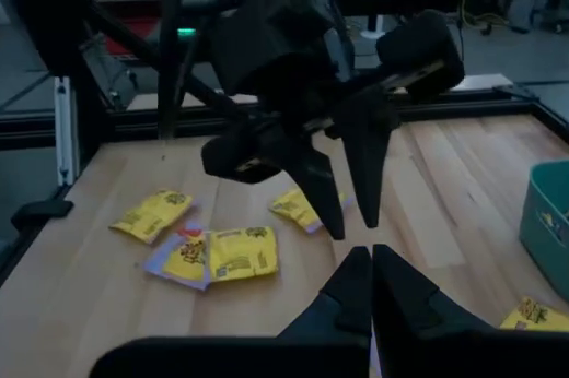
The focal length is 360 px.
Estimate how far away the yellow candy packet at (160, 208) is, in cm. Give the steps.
Real span ≈ 7.4 cm
Endpoints: (131, 234), (179, 192)
Apparent span = √((179 - 131)² + (234 - 192)²) = 64 px
Depth = focal length · real span / apparent span = 360 · 7.4 / 64 = 41.6 cm
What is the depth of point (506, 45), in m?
3.571
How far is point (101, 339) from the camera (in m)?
0.306
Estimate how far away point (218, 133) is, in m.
0.583
